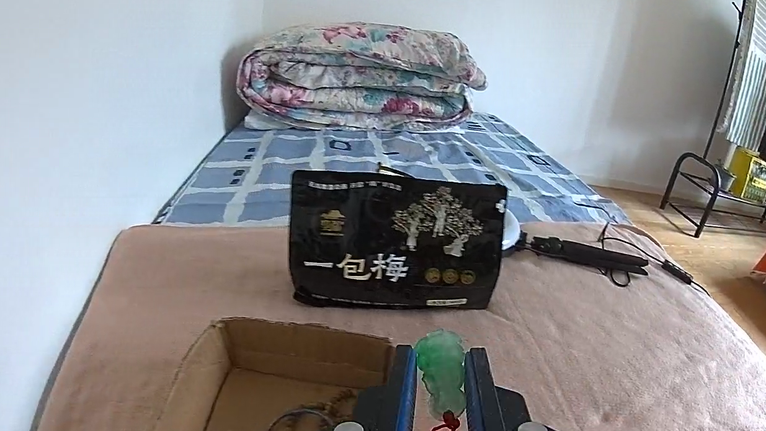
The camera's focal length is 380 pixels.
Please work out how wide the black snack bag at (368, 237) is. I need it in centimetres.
I'd put it at 14.6cm.
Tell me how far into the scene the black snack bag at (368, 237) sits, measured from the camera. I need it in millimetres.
Roughly 404mm from the viewpoint.
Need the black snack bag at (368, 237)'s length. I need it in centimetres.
Looks like 23.3cm.
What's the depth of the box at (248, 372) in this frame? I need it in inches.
Around 12.5in.
